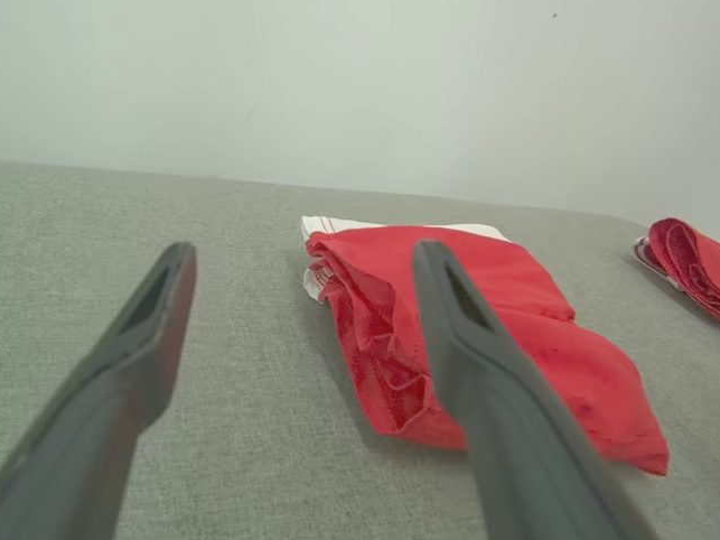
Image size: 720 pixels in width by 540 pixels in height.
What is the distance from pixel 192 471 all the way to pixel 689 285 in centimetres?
44.2

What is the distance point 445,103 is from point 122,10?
41.7 centimetres

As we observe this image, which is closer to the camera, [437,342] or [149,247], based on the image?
[437,342]

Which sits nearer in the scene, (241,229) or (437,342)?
(437,342)

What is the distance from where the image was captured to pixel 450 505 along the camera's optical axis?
0.245 meters

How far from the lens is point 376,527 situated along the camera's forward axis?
22.6cm

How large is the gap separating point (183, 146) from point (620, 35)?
0.620 metres

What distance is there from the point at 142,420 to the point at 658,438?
27.2 cm

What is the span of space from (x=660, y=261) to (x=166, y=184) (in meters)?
0.428

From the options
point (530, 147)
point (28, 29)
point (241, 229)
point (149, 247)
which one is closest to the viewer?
point (149, 247)

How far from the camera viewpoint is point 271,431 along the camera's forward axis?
0.241m

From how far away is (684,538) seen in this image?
0.923 feet

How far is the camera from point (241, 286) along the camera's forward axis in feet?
1.032

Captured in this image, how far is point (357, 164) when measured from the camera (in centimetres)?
72.9

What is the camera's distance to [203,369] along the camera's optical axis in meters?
0.254

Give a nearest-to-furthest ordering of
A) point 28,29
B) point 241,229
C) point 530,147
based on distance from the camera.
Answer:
1. point 241,229
2. point 28,29
3. point 530,147

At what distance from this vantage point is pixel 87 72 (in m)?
0.543

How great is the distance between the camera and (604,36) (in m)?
0.758

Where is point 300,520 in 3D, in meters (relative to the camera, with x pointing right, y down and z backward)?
(-0.023, 0.094, -0.216)

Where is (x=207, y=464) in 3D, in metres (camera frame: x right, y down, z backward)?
(-0.060, 0.076, -0.219)

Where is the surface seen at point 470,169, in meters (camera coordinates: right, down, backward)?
(0.159, -0.146, -0.800)

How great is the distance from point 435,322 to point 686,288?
18.74 inches

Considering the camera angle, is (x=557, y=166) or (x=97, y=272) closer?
(x=97, y=272)
